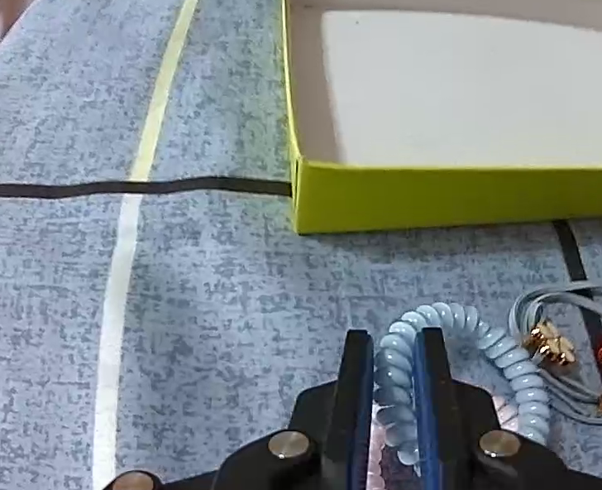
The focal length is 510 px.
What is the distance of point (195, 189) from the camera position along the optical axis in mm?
176

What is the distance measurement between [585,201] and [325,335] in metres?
0.104

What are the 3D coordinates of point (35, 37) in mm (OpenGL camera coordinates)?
(-146, 104, -228)

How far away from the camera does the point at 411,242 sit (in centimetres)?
16.8

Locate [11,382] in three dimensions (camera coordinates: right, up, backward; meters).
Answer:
(-0.090, -0.042, -0.134)

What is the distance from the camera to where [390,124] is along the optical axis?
198mm

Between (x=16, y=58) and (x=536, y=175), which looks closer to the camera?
(x=536, y=175)

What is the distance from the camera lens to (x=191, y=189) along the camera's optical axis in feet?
0.578

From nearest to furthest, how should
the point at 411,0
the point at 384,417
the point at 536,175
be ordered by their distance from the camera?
the point at 384,417 < the point at 536,175 < the point at 411,0

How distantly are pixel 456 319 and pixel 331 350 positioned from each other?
1.47 inches

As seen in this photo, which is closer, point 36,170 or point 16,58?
point 36,170

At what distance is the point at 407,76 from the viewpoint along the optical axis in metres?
0.215

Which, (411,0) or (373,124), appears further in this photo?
(411,0)

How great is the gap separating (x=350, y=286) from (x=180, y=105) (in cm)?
10.5

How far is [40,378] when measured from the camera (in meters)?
0.136

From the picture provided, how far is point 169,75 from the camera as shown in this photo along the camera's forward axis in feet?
0.692

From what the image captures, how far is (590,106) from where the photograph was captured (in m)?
0.212

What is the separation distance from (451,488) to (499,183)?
10.8cm

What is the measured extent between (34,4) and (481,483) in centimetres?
31.4

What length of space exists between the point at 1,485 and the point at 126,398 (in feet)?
0.165

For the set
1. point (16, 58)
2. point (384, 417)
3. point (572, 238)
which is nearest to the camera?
point (384, 417)

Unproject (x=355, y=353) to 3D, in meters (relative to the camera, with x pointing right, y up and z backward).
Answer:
(0.011, -0.023, -0.104)

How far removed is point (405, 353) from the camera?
12.8 centimetres
